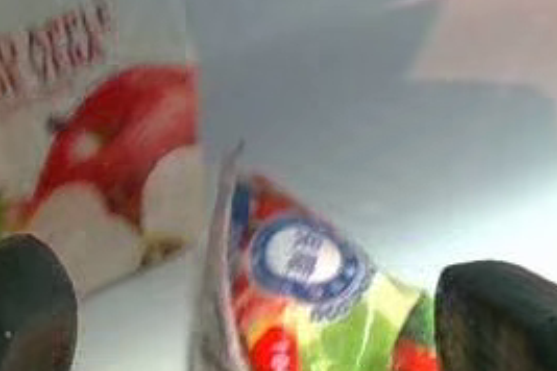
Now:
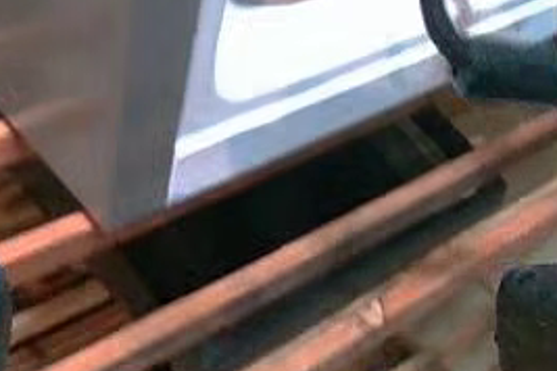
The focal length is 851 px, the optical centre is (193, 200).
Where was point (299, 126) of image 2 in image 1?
out of view
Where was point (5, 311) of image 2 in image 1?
on the gripper
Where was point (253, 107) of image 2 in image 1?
out of view
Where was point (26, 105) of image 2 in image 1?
out of view
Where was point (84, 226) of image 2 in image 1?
out of view
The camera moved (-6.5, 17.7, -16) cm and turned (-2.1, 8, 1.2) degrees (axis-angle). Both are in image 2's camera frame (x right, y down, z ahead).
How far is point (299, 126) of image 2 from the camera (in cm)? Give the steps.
Match in image 1: out of view, so can't triangulate
Estimated depth ≈ 27.3 cm
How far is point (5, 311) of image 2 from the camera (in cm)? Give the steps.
Match in image 1: it moves with the camera, so can't triangulate
Estimated depth ≈ 10.0 cm
